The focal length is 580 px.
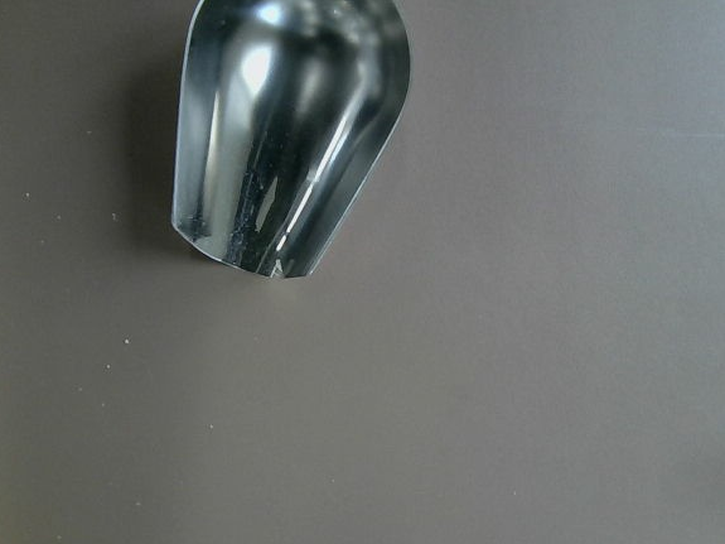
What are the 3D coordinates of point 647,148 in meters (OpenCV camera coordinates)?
(0.149, -0.065, 0.306)

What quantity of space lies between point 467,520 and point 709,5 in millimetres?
300

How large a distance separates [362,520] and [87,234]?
0.209m

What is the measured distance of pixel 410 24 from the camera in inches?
11.55

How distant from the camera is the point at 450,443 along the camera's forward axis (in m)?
0.315

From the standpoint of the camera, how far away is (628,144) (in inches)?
12.03

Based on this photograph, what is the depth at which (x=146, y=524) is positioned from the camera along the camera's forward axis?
0.309 metres

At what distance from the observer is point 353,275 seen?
304 mm

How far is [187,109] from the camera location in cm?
25.8

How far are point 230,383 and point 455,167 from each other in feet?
0.533

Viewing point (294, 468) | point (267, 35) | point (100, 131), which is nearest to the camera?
point (267, 35)

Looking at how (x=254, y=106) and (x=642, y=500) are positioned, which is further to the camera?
(x=642, y=500)

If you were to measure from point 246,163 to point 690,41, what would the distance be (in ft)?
0.775

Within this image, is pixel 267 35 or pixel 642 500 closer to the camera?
pixel 267 35

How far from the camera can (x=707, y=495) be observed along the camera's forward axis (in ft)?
1.070

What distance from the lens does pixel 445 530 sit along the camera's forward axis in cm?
31.9

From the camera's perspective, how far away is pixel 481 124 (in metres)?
0.300

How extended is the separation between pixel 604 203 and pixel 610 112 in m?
0.047

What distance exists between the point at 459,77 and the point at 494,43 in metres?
0.025

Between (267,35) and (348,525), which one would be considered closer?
(267,35)

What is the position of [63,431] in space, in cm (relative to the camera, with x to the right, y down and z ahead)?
(-15.6, 8.3, 30.2)

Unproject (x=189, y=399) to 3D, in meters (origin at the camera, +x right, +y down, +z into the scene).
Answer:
(-0.090, 0.067, 0.305)

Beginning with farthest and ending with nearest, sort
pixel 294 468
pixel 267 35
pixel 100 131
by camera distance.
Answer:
pixel 294 468, pixel 100 131, pixel 267 35
